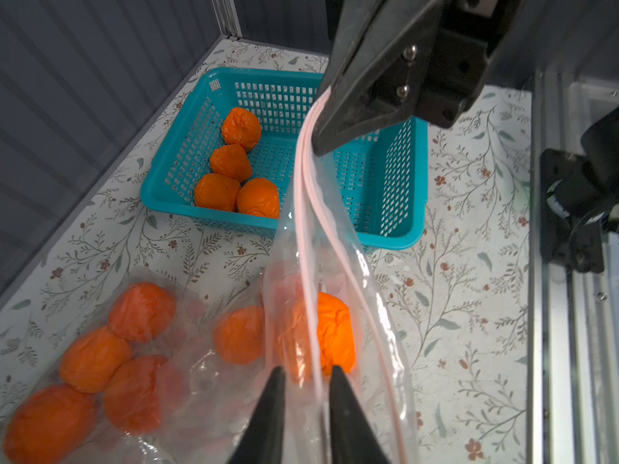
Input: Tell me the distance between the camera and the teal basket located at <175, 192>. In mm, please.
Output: 366 millimetres
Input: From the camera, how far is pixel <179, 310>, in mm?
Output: 365 millimetres
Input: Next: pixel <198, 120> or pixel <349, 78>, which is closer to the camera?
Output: Pixel <349, 78>
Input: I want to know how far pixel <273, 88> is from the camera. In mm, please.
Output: 435 millimetres
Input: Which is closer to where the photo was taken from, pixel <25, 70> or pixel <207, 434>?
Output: Pixel <207, 434>
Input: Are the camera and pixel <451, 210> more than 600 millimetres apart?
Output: Nope
